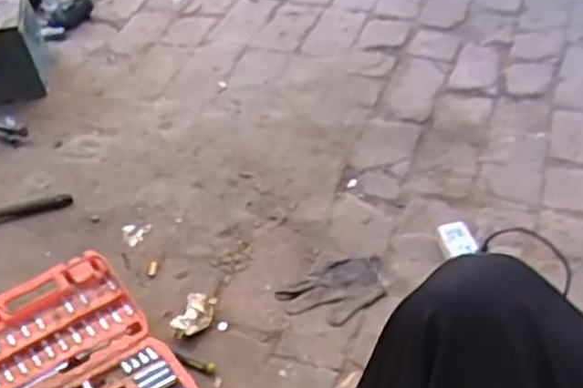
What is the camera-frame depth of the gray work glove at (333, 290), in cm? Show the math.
Opposite edges: (286, 314), (381, 259)
Actual size across the line of sight ≈ 18.2 cm
Size in pixels = sqrt((381 - 286)^2 + (314 - 259)^2) = 110 px
Focal length ≈ 690 px
Depth = focal length * actual size / size in pixels = 690 * 18.2 / 110 = 114.2 cm
